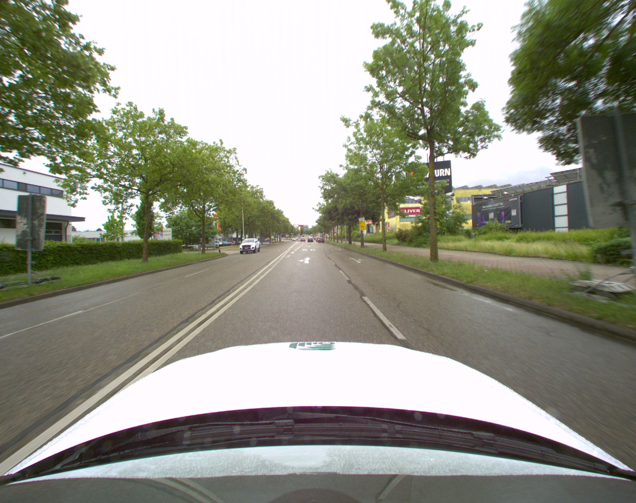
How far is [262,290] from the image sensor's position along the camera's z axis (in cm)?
831

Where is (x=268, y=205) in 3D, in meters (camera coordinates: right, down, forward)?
(-9.61, -8.60, 52.56)

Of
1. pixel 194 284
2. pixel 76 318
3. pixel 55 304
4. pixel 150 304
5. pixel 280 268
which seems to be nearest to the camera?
pixel 76 318

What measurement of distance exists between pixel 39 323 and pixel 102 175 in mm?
14774

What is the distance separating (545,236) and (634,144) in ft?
46.9

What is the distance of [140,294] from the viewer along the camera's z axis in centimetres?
855

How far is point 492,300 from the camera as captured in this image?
6879 mm

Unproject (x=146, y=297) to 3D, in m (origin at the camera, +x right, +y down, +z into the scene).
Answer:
(-5.03, 1.31, 8.05)

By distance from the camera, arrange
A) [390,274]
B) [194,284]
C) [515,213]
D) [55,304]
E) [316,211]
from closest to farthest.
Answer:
[55,304] → [194,284] → [390,274] → [515,213] → [316,211]

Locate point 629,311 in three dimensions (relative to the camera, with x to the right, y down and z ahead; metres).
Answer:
(4.95, 0.93, 4.71)

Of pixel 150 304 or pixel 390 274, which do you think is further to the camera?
pixel 390 274

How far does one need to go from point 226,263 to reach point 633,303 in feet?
59.0

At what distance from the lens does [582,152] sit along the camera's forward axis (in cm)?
517

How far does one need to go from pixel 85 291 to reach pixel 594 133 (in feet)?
48.7

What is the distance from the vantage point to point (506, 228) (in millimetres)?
26546

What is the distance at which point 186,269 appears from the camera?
17021 millimetres

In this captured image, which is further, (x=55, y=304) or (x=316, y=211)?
(x=316, y=211)

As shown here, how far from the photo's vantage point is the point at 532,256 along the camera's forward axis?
1469 centimetres

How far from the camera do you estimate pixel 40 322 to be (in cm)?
580

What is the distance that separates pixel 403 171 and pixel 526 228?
10090 millimetres

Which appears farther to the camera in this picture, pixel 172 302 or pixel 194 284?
pixel 194 284

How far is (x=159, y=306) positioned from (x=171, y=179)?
1760 centimetres

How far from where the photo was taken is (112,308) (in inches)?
267
